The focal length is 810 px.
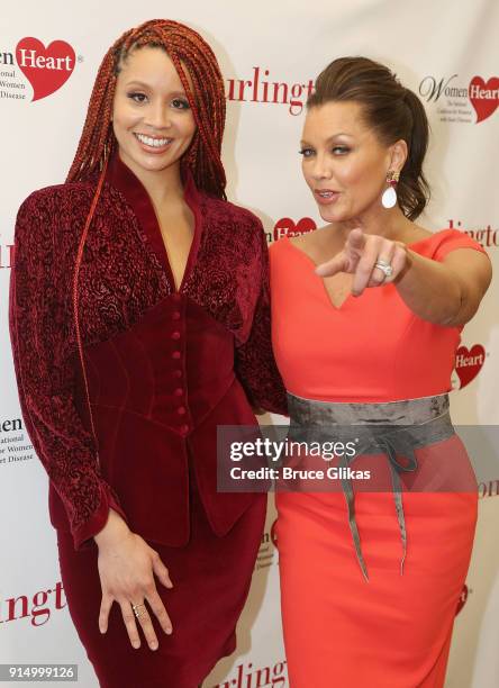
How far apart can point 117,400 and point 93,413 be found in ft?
0.16

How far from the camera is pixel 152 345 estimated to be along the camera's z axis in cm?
141

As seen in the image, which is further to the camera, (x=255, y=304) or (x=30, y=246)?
(x=255, y=304)

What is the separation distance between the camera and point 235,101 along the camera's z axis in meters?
2.12

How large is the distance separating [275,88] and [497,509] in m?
1.53

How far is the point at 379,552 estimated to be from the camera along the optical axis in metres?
1.54

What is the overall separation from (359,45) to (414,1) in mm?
208

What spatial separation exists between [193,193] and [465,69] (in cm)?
120

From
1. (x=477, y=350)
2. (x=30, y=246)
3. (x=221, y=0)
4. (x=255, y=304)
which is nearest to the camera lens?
(x=30, y=246)

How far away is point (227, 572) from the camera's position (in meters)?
1.56

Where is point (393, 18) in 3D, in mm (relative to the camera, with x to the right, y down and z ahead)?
(399, -898, 2240)

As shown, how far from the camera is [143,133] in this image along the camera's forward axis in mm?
1394

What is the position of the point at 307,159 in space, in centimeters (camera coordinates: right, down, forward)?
(11, -35, 154)

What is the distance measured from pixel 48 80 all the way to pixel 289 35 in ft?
2.16

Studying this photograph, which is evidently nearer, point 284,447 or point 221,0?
point 284,447

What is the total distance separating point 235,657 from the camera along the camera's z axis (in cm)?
241

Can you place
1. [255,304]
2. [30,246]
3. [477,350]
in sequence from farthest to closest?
[477,350] > [255,304] > [30,246]

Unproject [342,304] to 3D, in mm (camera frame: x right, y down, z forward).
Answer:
(177, -76, 1549)

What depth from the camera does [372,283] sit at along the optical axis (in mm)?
1102

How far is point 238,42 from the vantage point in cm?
209

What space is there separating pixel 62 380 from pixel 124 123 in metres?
0.45

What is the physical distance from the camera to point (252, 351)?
1665 millimetres
